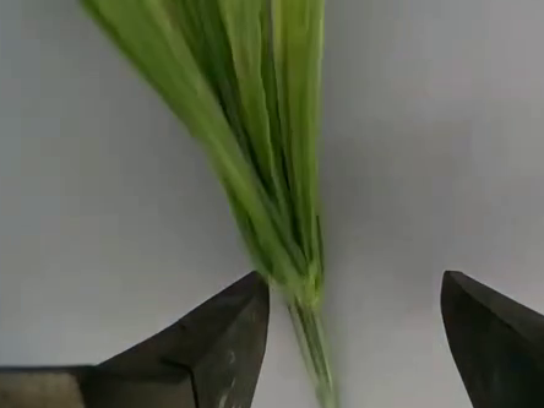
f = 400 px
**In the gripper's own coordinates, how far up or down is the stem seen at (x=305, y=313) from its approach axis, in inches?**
0.3 inches down.

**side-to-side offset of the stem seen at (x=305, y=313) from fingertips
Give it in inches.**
0.6 inches left.

